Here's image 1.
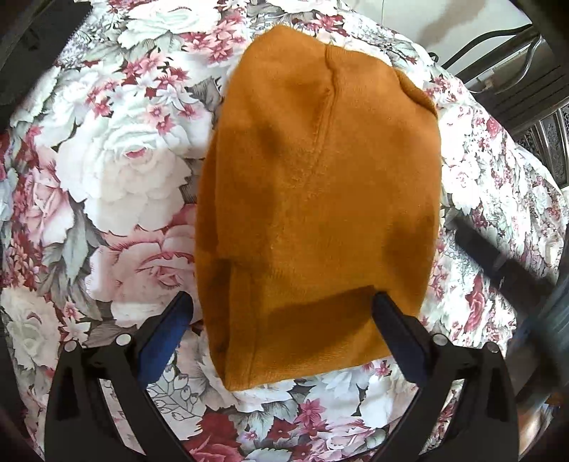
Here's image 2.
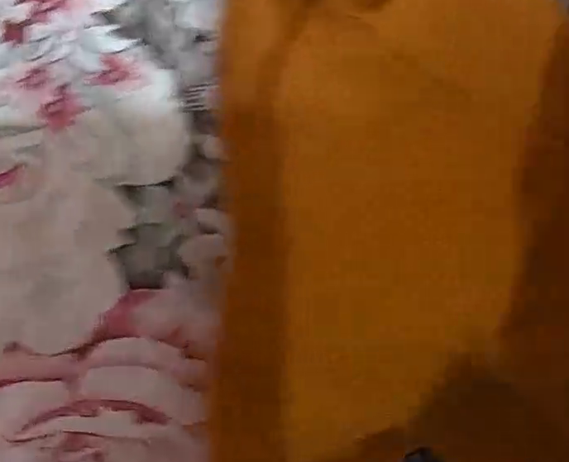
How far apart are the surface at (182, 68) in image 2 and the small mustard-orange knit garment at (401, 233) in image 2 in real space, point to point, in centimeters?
It's about 7.4 cm.
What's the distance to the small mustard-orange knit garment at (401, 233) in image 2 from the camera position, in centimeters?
I'd estimate 12.1 cm.
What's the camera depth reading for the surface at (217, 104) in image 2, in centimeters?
Depth: 13.3 cm.
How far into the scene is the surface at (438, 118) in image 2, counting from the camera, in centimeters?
The depth is 13.0 cm.
